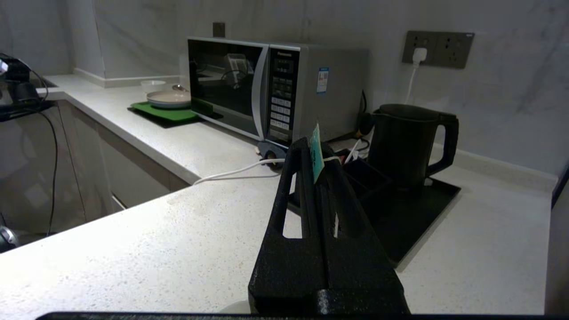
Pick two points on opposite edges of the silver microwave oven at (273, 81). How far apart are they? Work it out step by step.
Physical size ~ 24.1 cm
Endpoints: (269, 141), (276, 43)
Size in the image = sqrt((276 - 269)**2 + (141 - 43)**2) = 98 px
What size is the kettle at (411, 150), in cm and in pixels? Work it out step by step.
Physical size ~ 17.6 cm
Endpoints: (407, 191), (417, 106)
Size in the image = sqrt((417 - 407)**2 + (191 - 106)**2) = 86 px
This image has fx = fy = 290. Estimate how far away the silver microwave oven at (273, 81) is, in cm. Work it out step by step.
Depth = focal length * physical size / size in the image = 290 * 24.1 / 98 = 71.3 cm
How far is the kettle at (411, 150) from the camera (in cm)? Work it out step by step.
Depth = focal length * physical size / size in the image = 290 * 17.6 / 86 = 59.3 cm
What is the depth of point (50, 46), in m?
1.67
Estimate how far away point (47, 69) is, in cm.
169.5
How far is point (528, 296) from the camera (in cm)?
40.6
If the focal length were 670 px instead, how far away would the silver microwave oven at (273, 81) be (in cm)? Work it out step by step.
Depth = focal length * physical size / size in the image = 670 * 24.1 / 98 = 164.8 cm
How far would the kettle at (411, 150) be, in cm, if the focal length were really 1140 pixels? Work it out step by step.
Depth = focal length * physical size / size in the image = 1140 * 17.6 / 86 = 233.3 cm
